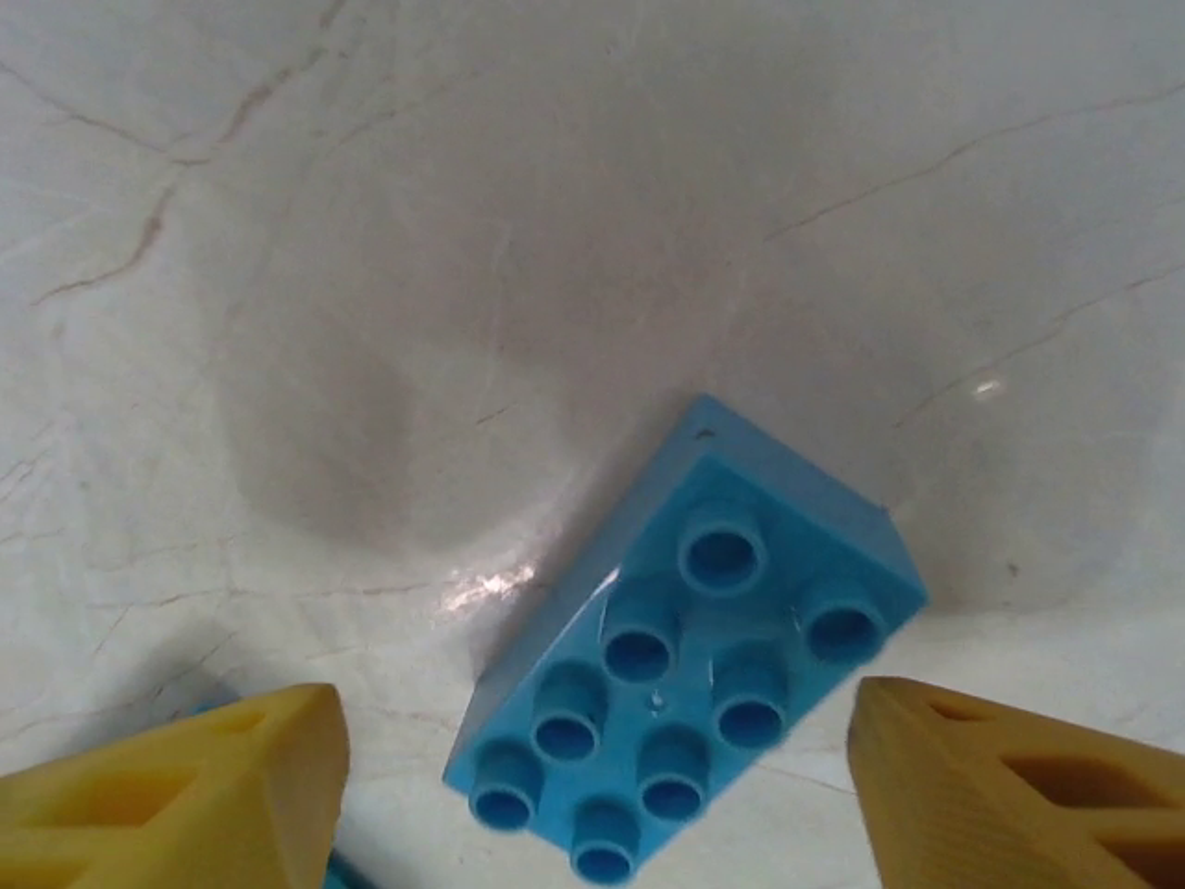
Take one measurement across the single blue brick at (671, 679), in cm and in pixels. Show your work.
Actual size ≈ 6.5 cm
Edge pixels: (547, 839), (829, 477)
Size in the image = √((829 - 547)² + (839 - 477)²) = 459 px
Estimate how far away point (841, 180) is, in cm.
8.2
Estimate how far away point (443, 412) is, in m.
0.100
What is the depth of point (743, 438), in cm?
8.8
